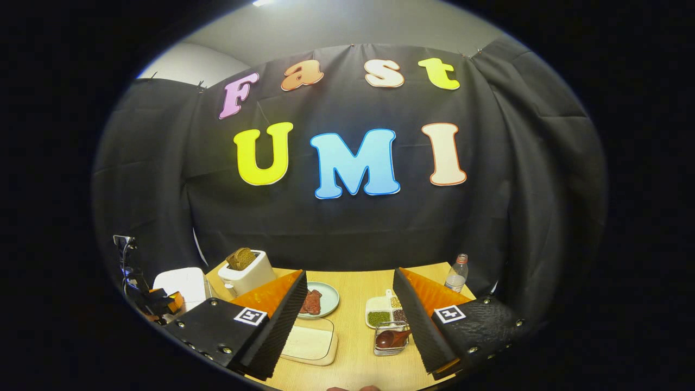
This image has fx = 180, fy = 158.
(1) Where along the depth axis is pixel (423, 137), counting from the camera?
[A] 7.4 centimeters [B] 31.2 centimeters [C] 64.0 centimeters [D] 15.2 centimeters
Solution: C
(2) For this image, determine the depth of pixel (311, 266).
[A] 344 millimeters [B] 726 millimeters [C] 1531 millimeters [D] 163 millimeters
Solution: B
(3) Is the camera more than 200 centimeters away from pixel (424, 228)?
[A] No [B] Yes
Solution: A
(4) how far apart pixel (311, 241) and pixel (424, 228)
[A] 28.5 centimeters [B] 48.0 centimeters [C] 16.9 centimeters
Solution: B
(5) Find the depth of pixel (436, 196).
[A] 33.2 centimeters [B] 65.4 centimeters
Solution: B
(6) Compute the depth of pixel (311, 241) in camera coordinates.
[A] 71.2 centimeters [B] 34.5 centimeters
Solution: A
